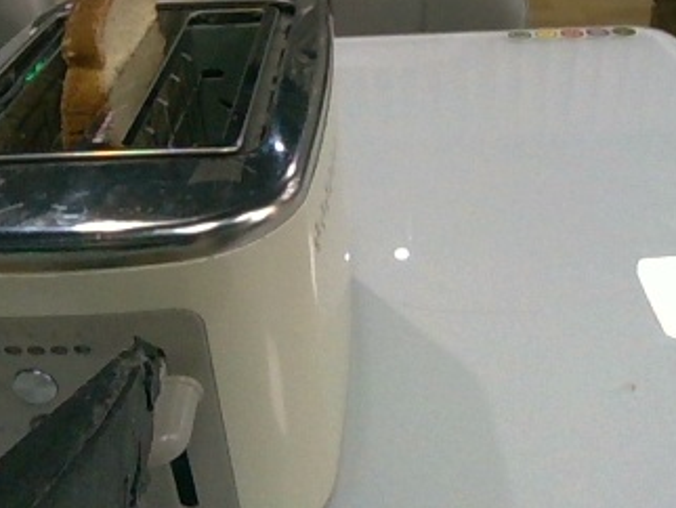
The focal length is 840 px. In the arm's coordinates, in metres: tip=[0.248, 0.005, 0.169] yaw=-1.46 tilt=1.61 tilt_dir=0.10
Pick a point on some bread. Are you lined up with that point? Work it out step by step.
Bread: pixel (112, 34)
Where the gripper would land if lowered straight down: below the image
Gap right in the image ≈ -0.124 m
Gap up in the image ≈ 0.248 m
Image right, in the arm's axes = (cos(yaw), sin(yaw)) = (cos(-1.46), sin(-1.46)) = (0.111, -0.994)
Image up, in the arm's axes = (-sin(yaw), cos(yaw)) = (0.994, 0.111)
Move = gap right · image right + gap up · image up = -0.124 · (0.111, -0.994) + 0.248 · (0.994, 0.111) = (0.233, 0.151) m
Target = tip + move = (0.248, 0.005) + (0.233, 0.151) = (0.481, 0.156) m
Distance to move = √(0.233² + 0.151²) = 0.278 m
Lined up (within 0.02 m)? 0.278 ≥ 0.02, so no
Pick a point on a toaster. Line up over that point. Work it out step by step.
Toaster: pixel (187, 234)
Where the gripper would land if lowered straight down: below the image
Gap right in the image ≈ -0.072 m
Gap up in the image ≈ 0.133 m
Image right, in the arm's axes = (cos(yaw), sin(yaw)) = (cos(-1.46), sin(-1.46)) = (0.111, -0.994)
Image up, in the arm's axes = (-sin(yaw), cos(yaw)) = (0.994, 0.111)
Move = gap right · image right + gap up · image up = -0.072 · (0.111, -0.994) + 0.133 · (0.994, 0.111) = (0.124, 0.086) m
Target = tip + move = (0.248, 0.005) + (0.124, 0.086) = (0.372, 0.091) m
Distance to move = √(0.124² + 0.086²) = 0.151 m
Lined up before the move (within 0.02 m)? 0.151 ≥ 0.02, so no
